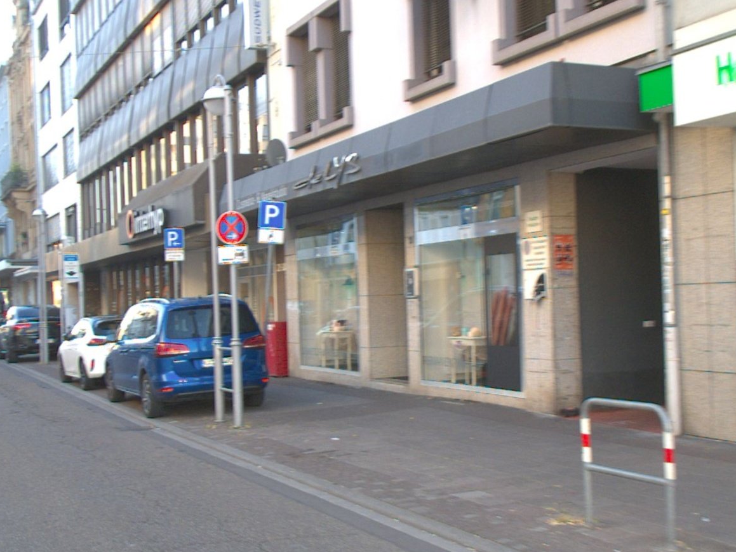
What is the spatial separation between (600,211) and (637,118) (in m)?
2.53

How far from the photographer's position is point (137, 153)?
34.0m

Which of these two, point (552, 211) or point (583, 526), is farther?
point (552, 211)

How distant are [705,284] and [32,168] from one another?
51161 millimetres

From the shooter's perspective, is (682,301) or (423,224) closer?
(682,301)

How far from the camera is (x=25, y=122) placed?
192 feet

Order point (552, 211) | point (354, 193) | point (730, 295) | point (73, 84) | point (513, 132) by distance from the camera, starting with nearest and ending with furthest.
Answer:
point (730, 295), point (513, 132), point (552, 211), point (354, 193), point (73, 84)

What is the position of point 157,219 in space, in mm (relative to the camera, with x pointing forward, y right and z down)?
(24138, -4970, -1269)

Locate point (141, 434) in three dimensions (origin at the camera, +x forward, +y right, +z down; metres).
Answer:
(13.31, -2.97, 1.97)

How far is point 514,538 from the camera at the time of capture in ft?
22.2

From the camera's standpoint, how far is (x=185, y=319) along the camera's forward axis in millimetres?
15170

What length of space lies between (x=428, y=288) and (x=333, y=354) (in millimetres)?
5315

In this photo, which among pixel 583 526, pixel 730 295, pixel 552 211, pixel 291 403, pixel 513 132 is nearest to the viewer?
pixel 583 526

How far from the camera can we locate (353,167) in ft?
49.2

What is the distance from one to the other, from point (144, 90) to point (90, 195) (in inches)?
419

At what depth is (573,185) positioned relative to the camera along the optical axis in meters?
13.2

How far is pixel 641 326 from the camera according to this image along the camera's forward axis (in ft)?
44.7

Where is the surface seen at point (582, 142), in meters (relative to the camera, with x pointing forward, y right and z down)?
(12.34, 2.57, -1.51)

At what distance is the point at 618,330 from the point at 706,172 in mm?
3278

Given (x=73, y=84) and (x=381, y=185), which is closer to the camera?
(x=381, y=185)

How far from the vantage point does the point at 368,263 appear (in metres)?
18.0

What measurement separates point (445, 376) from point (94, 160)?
27686 millimetres

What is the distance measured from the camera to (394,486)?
28.8 ft
